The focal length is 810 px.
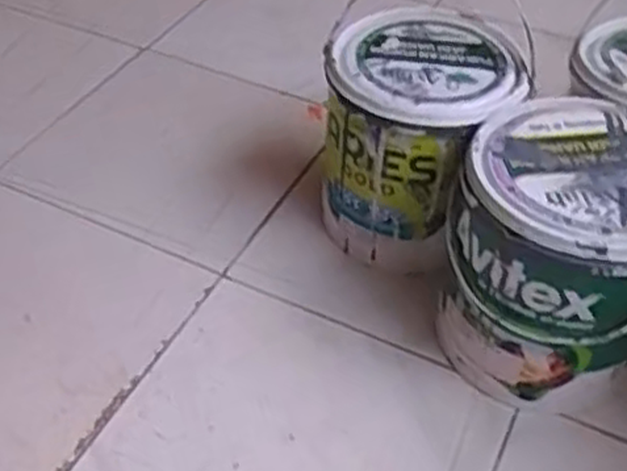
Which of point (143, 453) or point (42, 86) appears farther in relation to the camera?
point (42, 86)

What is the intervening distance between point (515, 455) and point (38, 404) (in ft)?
1.29

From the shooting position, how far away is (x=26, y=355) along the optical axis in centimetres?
70.7

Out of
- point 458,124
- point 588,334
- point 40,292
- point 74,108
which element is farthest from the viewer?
point 74,108

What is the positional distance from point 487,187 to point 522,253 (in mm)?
54

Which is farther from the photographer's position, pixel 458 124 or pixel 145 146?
pixel 145 146

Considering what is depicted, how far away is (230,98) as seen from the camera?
1026mm

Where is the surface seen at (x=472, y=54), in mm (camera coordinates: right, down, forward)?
(142, -162, 737)

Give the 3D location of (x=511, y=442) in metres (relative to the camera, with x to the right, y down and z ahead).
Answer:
(0.159, 0.167, 0.665)

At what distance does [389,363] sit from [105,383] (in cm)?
24.8

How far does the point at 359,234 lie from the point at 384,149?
114mm

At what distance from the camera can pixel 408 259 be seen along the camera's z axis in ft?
2.58

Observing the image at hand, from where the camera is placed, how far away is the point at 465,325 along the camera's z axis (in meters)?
0.68

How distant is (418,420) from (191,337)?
21.4cm

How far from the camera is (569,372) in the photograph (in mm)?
657

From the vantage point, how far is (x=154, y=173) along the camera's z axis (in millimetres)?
1030

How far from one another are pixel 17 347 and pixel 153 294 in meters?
0.13

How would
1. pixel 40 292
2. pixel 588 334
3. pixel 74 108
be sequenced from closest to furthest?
pixel 588 334 → pixel 40 292 → pixel 74 108

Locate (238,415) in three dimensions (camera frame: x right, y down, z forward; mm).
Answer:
(-62, 149, 674)

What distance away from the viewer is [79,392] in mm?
680

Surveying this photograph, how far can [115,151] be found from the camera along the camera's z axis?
978 millimetres

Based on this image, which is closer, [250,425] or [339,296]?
[250,425]

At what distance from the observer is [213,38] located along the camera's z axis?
44.65 inches
